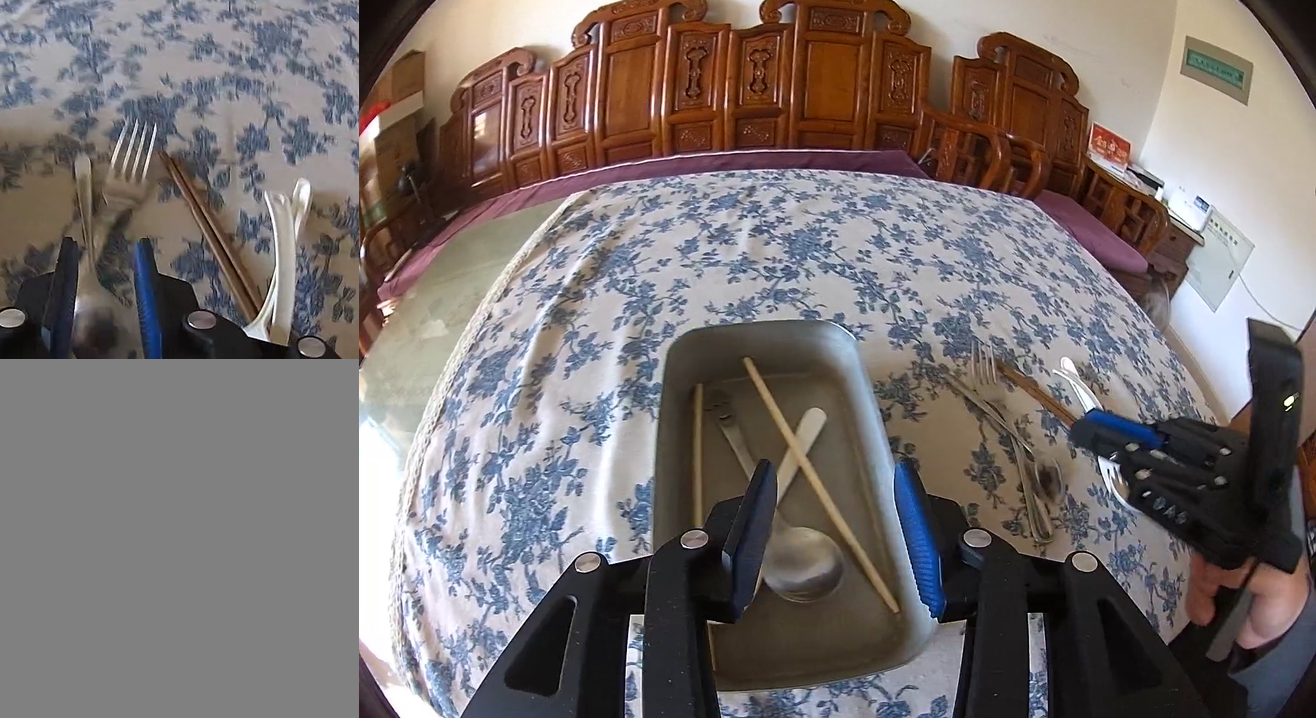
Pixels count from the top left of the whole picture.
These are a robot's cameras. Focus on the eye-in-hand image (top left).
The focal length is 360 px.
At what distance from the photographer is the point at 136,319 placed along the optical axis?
169 mm

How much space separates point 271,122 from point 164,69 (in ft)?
0.343

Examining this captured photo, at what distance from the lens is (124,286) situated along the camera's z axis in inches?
7.06

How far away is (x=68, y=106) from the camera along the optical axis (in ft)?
0.873

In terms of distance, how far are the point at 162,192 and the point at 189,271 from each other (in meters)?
0.055

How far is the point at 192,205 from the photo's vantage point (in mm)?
211

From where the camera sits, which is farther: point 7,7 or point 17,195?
point 7,7

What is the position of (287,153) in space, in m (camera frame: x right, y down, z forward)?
(0.077, -0.017, 0.249)

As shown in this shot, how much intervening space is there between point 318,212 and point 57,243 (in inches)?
6.31

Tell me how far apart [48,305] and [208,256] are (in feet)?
0.410

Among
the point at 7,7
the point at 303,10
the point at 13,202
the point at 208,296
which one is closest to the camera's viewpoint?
the point at 208,296

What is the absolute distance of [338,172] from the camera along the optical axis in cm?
24.1

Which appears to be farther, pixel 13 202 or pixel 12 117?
pixel 12 117

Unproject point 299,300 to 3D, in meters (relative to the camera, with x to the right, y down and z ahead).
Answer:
(0.067, 0.064, 0.181)

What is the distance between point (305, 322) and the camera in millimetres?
172

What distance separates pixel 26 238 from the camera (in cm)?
19.1

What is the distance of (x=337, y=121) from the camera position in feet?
0.911
